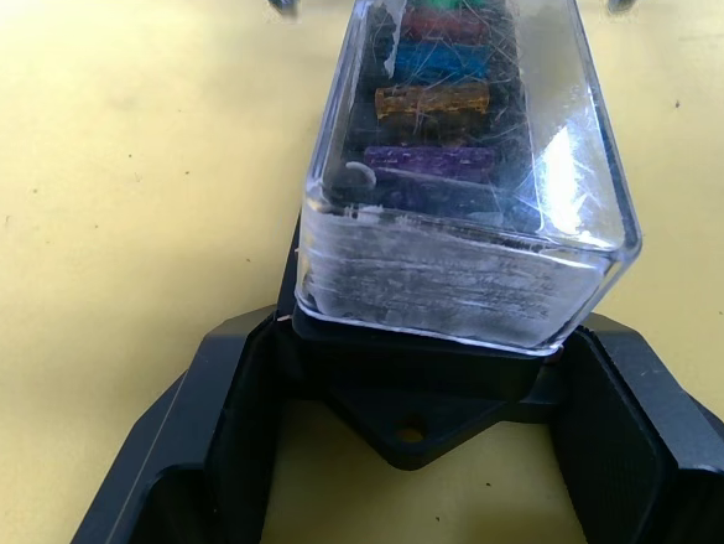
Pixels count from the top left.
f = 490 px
camera depth of pixel (501, 537) - 8 centimeters
depth at pixel (297, 342) - 7 centimeters
measured depth of pixel (380, 521) - 8 centimeters
pixel (250, 348) ↔ pixel (501, 537) distance - 5 centimeters
pixel (509, 74) depth (from camera) - 9 centimeters
